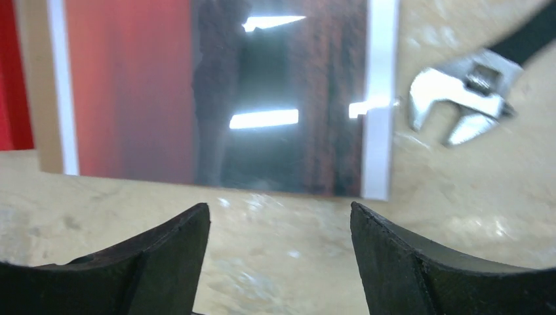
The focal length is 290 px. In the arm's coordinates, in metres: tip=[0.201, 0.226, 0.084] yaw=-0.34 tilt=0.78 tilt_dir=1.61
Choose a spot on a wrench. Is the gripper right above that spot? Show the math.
Wrench: pixel (471, 80)
Going straight down, the gripper lands at: (310, 189)
Offset right in the picture ≈ 0.096 m
Offset up in the picture ≈ 0.072 m
Picture right, in the arm's axes = (cos(yaw), sin(yaw)) = (cos(-0.34), sin(-0.34)) = (0.943, -0.333)
Picture up, in the arm's axes = (-sin(yaw), cos(yaw)) = (0.333, 0.943)
Move = offset right × picture right + offset up × picture up = 0.096 × (0.943, -0.333) + 0.072 × (0.333, 0.943) = (0.115, 0.036) m
Goal = tip + move = (0.201, 0.226) + (0.115, 0.036) = (0.316, 0.262) m
Length of the move = √(0.115² + 0.036²) = 0.121 m
Lined up (within 0.02 m)? 0.121 ≥ 0.02, so no
